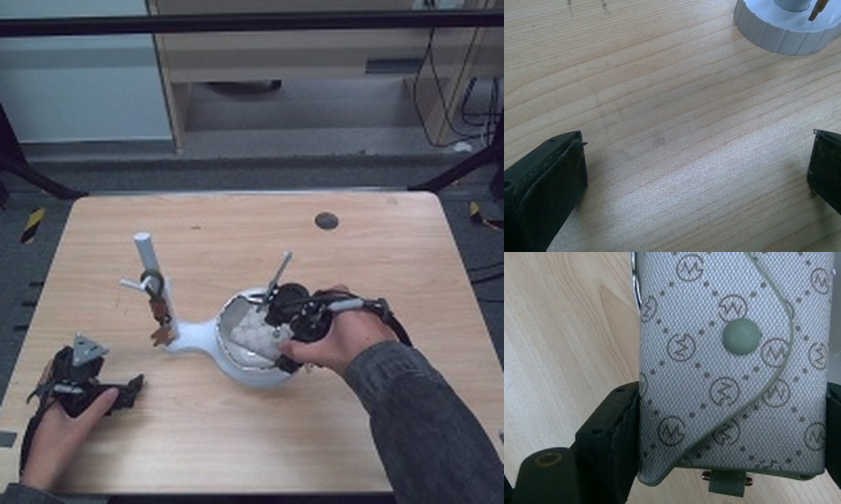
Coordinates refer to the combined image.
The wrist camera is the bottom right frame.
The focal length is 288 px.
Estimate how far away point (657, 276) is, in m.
0.075
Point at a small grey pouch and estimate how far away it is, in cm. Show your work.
Location: (732, 350)
Endpoints: (642, 354), (825, 354)
Apparent size = 825 - 642 = 183 px
Actual size ≈ 4.9 cm
Depth = focal length × actual size / apparent size = 288 × 4.9 / 183 = 7.7 cm
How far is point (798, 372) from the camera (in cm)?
7.4
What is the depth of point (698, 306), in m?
0.073
